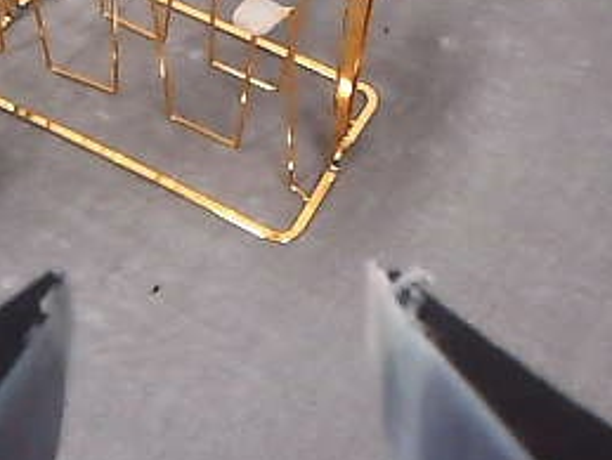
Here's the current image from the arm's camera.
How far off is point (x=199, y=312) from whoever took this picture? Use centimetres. The camera sees point (x=199, y=312) at a depth of 53.7 cm.
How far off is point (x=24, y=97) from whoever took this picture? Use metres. The depth of point (x=24, y=97) is 0.599 m.
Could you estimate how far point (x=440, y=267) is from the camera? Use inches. Point (x=440, y=267) lies at roughly 22.4 in from the camera.
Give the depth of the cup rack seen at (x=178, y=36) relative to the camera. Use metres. In camera coordinates, the cup rack seen at (x=178, y=36) has a depth of 0.639 m.
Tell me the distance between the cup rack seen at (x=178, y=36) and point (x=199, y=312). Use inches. Straight-line distance, the cup rack seen at (x=178, y=36) to point (x=199, y=312): 7.5 in.
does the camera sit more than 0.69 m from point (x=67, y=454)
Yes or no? No
